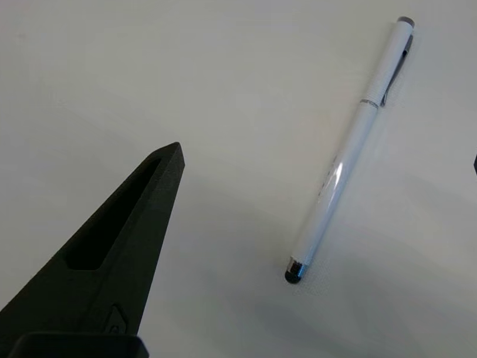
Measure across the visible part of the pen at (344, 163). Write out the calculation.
Physical span ≈ 15.4 cm
Opposite edges: (290, 282), (410, 19)
Apparent span = √((410 − 290)² + (282 − 19)²) = 289 px
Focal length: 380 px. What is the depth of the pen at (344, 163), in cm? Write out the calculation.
Distance from the camera = focal length × physical span / apparent span = 380 × 15.4 / 289 = 20.2 cm
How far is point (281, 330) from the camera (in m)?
0.184
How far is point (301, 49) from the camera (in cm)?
21.4
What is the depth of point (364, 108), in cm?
20.1
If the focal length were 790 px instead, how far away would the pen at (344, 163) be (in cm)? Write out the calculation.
Distance from the camera = focal length × physical span / apparent span = 790 × 15.4 / 289 = 42.1 cm
